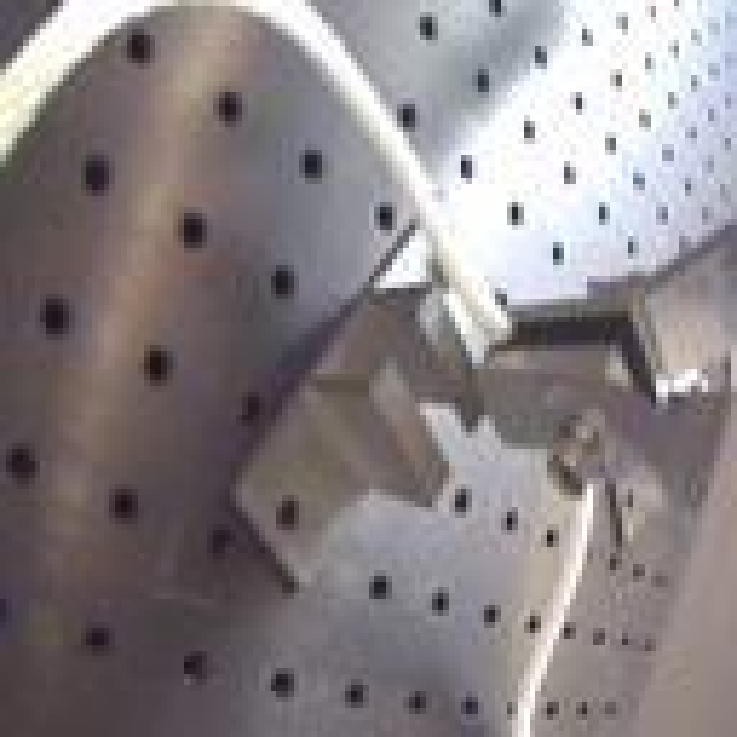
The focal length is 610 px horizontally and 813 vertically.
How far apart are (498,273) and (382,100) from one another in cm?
5.8

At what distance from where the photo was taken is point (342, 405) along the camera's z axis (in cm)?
14.1

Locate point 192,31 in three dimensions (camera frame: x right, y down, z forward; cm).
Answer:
(-4.2, -6.0, 12.9)

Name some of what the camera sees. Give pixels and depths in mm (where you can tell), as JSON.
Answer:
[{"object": "L-shaped fixture", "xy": [331, 463], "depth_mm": 152}, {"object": "cable", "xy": [423, 198]}]

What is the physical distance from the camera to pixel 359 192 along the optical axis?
158 millimetres

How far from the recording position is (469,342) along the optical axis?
169 mm

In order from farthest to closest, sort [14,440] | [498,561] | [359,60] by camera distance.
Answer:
[498,561]
[359,60]
[14,440]

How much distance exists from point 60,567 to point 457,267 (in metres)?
0.10

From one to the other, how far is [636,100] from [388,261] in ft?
0.51

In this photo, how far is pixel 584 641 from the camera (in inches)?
9.06

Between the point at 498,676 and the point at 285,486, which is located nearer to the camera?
the point at 285,486

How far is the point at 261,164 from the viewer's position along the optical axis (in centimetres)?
14.1

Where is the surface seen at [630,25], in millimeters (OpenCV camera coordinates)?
(117, -119, 242)

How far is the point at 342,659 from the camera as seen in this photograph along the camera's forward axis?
0.524 feet

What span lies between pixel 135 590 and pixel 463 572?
102 millimetres

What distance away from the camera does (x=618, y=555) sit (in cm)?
24.3

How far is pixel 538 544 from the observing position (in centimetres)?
20.8

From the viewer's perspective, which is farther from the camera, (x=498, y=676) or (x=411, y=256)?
(x=498, y=676)
